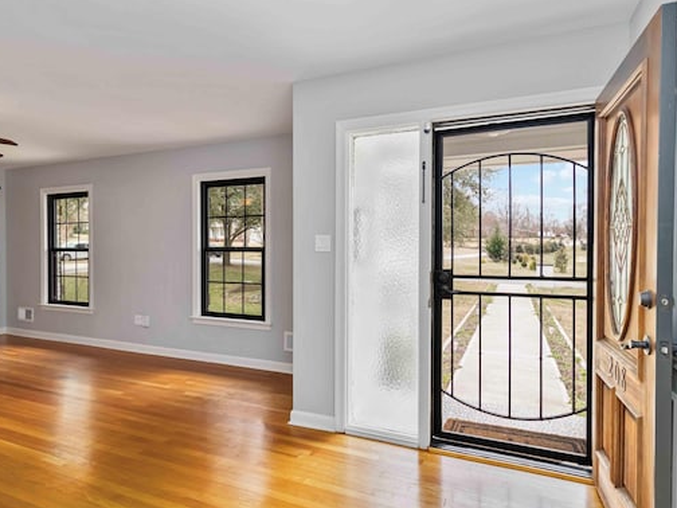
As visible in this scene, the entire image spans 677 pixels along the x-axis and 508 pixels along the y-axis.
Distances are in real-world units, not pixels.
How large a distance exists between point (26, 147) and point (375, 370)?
4.80 metres

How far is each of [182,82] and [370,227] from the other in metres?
1.68

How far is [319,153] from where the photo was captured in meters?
3.38

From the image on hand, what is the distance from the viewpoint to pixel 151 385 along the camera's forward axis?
14.5 ft

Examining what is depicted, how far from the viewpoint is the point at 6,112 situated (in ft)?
13.6

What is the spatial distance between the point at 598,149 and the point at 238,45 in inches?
80.6

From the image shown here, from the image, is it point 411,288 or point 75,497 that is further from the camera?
point 411,288

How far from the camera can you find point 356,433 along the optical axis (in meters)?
3.24

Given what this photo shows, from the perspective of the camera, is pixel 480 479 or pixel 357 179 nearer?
pixel 480 479

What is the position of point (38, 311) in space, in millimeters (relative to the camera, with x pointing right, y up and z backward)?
(-4115, -783, -6697)

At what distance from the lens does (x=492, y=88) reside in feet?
9.42

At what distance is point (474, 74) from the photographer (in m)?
2.92

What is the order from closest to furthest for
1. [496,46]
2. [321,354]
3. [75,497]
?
[75,497] → [496,46] → [321,354]

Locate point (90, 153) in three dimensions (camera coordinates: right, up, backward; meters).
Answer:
(-2.98, 1.20, -5.90)

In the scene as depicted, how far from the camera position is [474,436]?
3.11 m

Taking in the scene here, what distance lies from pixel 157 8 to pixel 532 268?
8.67ft

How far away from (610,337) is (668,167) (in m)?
0.97

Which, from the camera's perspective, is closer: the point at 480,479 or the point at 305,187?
the point at 480,479

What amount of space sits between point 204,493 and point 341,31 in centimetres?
253

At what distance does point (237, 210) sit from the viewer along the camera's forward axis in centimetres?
542

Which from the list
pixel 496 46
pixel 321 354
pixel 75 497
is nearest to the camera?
pixel 75 497

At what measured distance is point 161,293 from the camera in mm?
5731

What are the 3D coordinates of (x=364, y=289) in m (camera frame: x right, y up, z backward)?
(0.17, -0.24, -3.27)
